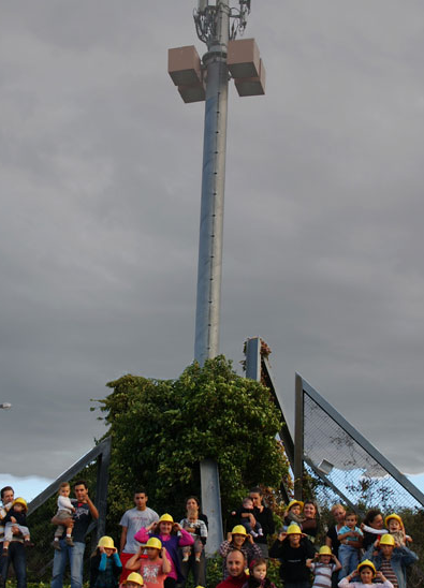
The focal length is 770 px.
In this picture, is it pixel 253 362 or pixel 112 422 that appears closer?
pixel 253 362

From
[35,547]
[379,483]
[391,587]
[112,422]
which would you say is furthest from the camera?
[112,422]

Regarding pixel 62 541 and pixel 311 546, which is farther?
pixel 62 541

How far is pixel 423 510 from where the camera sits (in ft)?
52.2

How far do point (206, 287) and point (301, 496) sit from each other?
8821 mm

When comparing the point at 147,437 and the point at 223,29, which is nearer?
the point at 147,437

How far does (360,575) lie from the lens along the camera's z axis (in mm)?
9295

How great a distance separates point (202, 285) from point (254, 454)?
8.84 metres

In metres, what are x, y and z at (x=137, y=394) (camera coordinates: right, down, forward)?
(-2.35, 3.20, 24.24)

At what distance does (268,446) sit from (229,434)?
3.56 ft

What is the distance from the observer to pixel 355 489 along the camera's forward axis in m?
17.0

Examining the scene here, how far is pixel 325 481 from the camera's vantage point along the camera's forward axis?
17.9 meters

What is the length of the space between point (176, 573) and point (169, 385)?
25.2ft

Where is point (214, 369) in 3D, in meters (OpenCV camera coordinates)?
(0.05, 1.83, 18.43)

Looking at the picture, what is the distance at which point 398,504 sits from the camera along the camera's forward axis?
53.3 feet

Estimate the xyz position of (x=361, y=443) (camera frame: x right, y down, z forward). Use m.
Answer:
(3.40, 3.41, 17.22)

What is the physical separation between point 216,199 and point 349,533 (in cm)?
1668

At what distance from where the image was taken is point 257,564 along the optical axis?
8.01m

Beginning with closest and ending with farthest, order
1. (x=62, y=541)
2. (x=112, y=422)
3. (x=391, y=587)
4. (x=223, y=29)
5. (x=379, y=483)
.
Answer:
(x=391, y=587), (x=62, y=541), (x=379, y=483), (x=112, y=422), (x=223, y=29)

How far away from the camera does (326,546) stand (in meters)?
10.8

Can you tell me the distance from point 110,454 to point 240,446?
9.66 ft

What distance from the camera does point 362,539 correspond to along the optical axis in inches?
432

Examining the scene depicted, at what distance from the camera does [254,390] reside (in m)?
18.1
